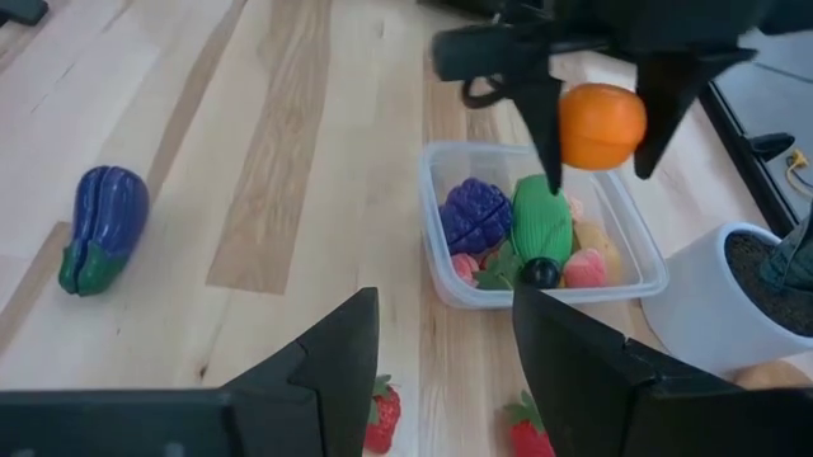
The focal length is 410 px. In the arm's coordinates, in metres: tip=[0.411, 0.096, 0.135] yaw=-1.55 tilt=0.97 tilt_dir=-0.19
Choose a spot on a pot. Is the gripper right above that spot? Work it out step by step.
Pot: pixel (731, 293)
Going straight down, the gripper lands at: (345, 404)
Gap right in the picture ≈ 0.234 m
Gap up in the picture ≈ 0.068 m
Picture right, in the arm's axes = (cos(yaw), sin(yaw)) = (cos(-1.55), sin(-1.55)) = (0.021, -1.000)
Picture up, in the arm's axes = (-sin(yaw), cos(yaw)) = (1.000, 0.021)
Move = gap right × picture right + gap up × picture up = 0.234 × (0.021, -1.000) + 0.068 × (1.000, 0.021) = (0.073, -0.233) m
New position = tip + move = (0.411, 0.096) + (0.073, -0.233) = (0.484, -0.137) m
Distance to move = √(0.073² + (-0.233)²) = 0.244 m
Lined up (within 0.02 m)? 0.244 ≥ 0.02, so no
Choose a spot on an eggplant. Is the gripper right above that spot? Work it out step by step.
Eggplant: pixel (104, 226)
Going straight down, the gripper lands at: (345, 404)
Gap right in the picture ≈ -0.139 m
Gap up in the picture ≈ 0.074 m
Picture right, in the arm's axes = (cos(yaw), sin(yaw)) = (cos(-1.55), sin(-1.55)) = (0.021, -1.000)
Picture up, in the arm's axes = (-sin(yaw), cos(yaw)) = (1.000, 0.021)
Move = gap right × picture right + gap up × picture up = -0.139 × (0.021, -1.000) + 0.074 × (1.000, 0.021) = (0.071, 0.141) m
New position = tip + move = (0.411, 0.096) + (0.071, 0.141) = (0.482, 0.237) m
Distance to move = √(0.071² + 0.141²) = 0.158 m
Lined up (within 0.02 m)? 0.158 ≥ 0.02, so no
